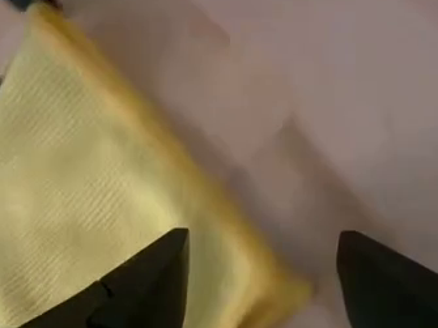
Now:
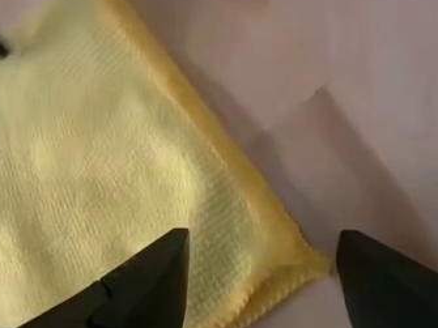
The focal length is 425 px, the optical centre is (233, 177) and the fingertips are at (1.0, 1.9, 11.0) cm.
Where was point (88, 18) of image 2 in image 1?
[55, 65]
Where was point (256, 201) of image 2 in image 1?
[235, 236]
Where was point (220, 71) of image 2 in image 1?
[192, 109]
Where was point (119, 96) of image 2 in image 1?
[94, 139]
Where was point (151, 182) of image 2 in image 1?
[130, 224]
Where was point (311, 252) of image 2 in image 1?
[290, 281]
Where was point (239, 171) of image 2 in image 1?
[216, 207]
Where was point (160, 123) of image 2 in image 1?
[136, 164]
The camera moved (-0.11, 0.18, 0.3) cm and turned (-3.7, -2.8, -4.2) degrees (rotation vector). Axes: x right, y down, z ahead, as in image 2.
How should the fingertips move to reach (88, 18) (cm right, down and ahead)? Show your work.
Match in image 1: (55, 65)
Lens distortion: small
Without the rotation = (55, 65) rotated by (3.7, 2.8, 4.2) degrees = (85, 25)
Shift in y = 25 − 18 = 7 px, too small to triangulate
Estimated depth ≈ 15.6 cm
Right of the camera = (x − centre x) × depth / focal length = (88 − 233) × 15.6 / 425 = -5.3 cm
Down from the camera = (y − centre y) × depth / focal length = (18 − 177) × 15.6 / 425 = -5.8 cm
From the fingertips = (right, down, depth) − fingertips = (-5.3, -5.8, 15.6) − (1.0, 1.9, 11.0) = (-6.3, -7.7, 4.6) cm
If I closed now, would that point be between the fingertips? no
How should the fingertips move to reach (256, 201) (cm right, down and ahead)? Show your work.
Match in image 1: (235, 236)
Lens distortion: small
Without the rotation = (235, 236) rotated by (3.7, 2.8, 4.2) degrees = (252, 209)
Shift in y = 209 − 201 = 8 px, too small to triangulate
Estimated depth ≈ 11.8 cm
Right of the camera = (x − centre x) × depth / focal length = (256 − 233) × 11.8 / 425 = 0.6 cm
Down from the camera = (y − centre y) × depth / focal length = (201 − 177) × 11.8 / 425 = 0.7 cm
From the fingertips = (right, down, depth) − fingertips = (0.6, 0.7, 11.8) − (1.0, 1.9, 11.0) = (-0.4, -1.2, 0.8) cm
If I closed now, would that point be between the fingertips? maybe
